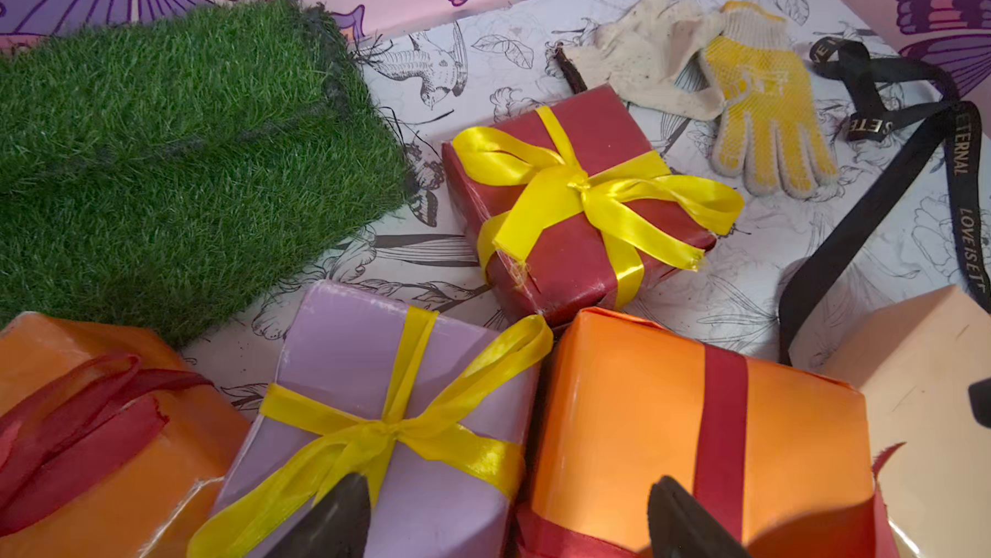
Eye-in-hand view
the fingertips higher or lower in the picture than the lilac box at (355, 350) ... lower
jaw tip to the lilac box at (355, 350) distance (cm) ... 13
